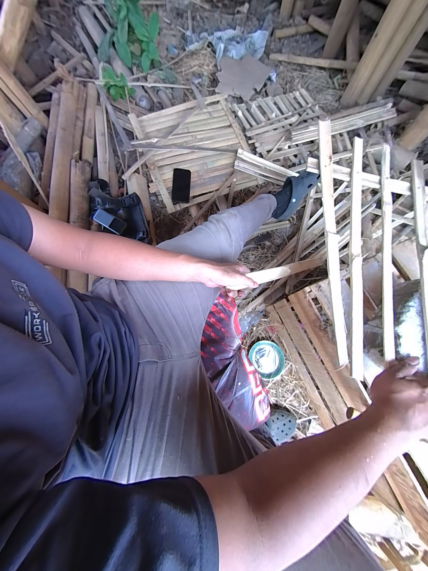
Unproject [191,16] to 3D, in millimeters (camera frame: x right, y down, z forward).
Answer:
(-154, -1872, 1266)

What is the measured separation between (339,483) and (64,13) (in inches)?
96.86

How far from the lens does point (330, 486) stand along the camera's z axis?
205mm

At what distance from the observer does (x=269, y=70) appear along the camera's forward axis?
1204mm

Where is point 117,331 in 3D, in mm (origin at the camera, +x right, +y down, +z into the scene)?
(-160, 76, 302)

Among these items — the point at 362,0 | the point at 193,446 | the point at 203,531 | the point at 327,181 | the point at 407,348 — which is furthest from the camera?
the point at 362,0

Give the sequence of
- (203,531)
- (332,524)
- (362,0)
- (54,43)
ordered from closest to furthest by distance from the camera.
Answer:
1. (203,531)
2. (332,524)
3. (54,43)
4. (362,0)

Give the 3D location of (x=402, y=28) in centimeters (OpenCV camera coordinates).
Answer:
(89.1, -121.7, 86.4)

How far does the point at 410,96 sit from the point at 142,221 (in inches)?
65.73

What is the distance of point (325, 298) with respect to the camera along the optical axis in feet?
1.450

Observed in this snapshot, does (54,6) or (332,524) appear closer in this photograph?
(332,524)

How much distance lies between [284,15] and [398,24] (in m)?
1.030

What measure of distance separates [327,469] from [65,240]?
48.6 cm

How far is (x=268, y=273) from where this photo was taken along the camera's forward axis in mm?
507

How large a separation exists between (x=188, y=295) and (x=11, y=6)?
1.147 m

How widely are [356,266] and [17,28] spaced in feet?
4.358

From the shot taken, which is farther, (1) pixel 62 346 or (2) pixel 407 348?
(2) pixel 407 348

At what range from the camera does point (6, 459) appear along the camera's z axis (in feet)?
0.404

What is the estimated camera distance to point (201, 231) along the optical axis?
0.470 metres

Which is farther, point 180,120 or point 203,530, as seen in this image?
point 180,120

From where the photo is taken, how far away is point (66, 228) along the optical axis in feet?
0.998

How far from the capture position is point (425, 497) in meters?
0.348

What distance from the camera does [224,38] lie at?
3.768 ft
